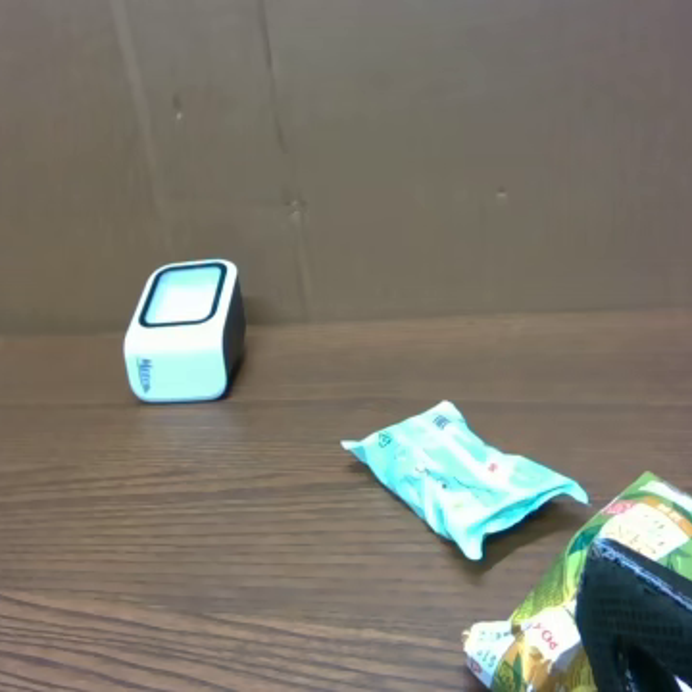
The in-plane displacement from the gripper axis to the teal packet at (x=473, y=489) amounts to 11 centimeters to the right and 15 centimeters down.
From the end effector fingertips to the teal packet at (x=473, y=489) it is 28 centimeters.
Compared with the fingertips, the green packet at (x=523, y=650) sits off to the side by 9 centimeters to the right.
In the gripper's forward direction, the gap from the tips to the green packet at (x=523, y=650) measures 9 centimeters.
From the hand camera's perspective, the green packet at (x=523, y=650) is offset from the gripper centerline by 13 centimeters down.
